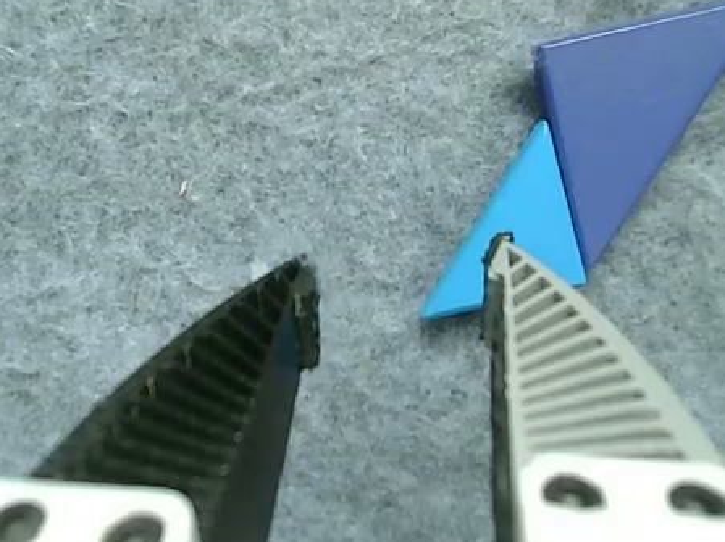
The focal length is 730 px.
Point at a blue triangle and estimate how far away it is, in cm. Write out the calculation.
Position in the image: (624, 89)
Endpoints: (545, 44), (682, 135)
Size in pixels = sqrt((682 - 545)^2 + (135 - 44)^2) = 164 px
Actual size ≈ 3.2 cm
Distance from the camera = focal length * actual size / size in pixels = 730 * 3.2 / 164 = 14.2 cm
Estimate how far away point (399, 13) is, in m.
0.158
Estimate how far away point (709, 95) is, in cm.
15.3
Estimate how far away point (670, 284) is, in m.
0.154
